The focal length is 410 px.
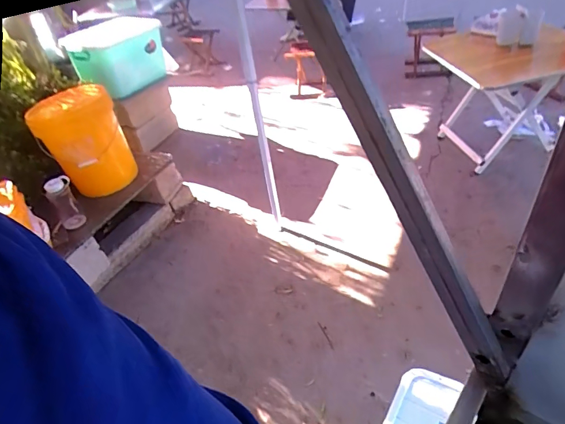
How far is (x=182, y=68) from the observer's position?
8.878 feet

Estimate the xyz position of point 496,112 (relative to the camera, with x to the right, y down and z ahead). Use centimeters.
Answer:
(104.2, -48.7, 197.2)

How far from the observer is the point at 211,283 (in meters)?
1.78

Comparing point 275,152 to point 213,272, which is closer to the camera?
point 213,272

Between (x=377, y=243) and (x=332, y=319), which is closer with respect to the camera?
(x=332, y=319)

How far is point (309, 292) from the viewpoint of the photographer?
5.263 ft

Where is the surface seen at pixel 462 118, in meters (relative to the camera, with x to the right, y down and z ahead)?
(0.887, -0.460, 2.001)

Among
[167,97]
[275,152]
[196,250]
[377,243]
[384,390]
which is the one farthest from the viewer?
[167,97]

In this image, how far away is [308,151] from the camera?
2214mm

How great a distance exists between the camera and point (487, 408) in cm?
64.6

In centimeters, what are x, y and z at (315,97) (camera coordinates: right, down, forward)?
(18.1, -62.9, 221.6)

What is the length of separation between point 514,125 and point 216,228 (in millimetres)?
1463

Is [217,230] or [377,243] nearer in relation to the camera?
[377,243]

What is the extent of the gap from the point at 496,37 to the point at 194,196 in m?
1.48

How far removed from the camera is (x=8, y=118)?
5.338ft

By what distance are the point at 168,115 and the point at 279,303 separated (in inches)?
54.09

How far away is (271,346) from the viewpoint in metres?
1.52

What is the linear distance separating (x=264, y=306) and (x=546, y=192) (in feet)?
4.42

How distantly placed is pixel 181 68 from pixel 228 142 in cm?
77.8

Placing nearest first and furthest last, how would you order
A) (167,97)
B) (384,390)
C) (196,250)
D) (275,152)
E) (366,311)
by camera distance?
(384,390)
(366,311)
(196,250)
(275,152)
(167,97)

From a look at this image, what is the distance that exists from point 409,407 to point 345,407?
314 millimetres

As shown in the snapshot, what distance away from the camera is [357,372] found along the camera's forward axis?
4.497 feet

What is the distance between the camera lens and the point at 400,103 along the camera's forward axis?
7.644 ft
